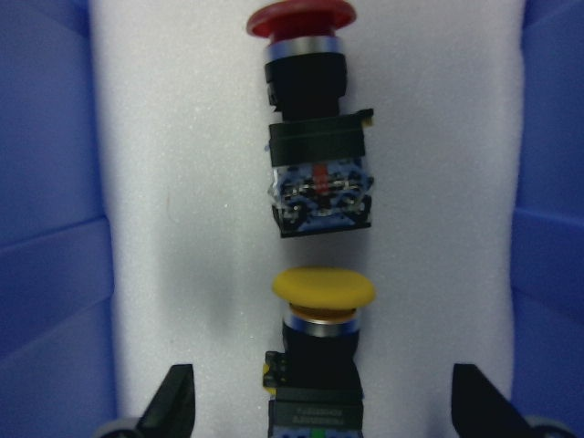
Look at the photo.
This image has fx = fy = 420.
[INFO] L/R of the red cap near [290, 18] w.r.t. gripper: left
[INFO] Up/down (gripper camera) from the gripper axis to the red cap near [290, 18]: up
